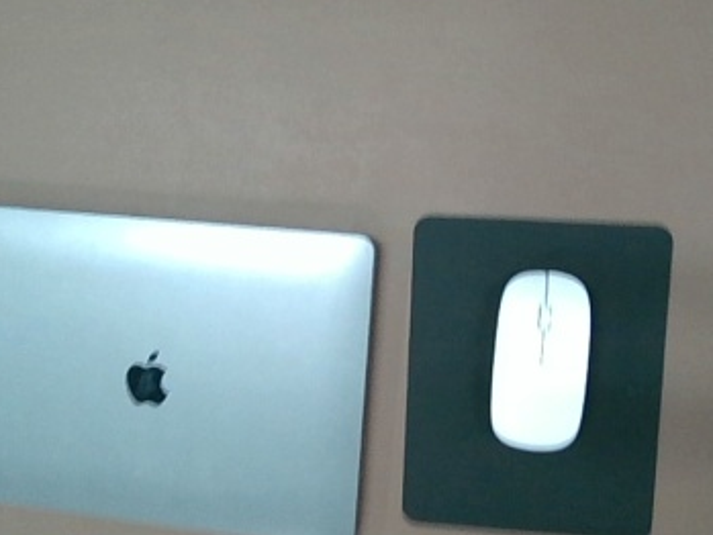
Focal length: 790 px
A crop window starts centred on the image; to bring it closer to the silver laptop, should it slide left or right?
Left.
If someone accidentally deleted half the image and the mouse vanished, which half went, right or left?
Right.
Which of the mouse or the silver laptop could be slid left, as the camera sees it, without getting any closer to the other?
The silver laptop.
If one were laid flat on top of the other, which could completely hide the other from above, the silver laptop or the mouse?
The silver laptop.
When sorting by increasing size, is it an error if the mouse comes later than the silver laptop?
Yes.
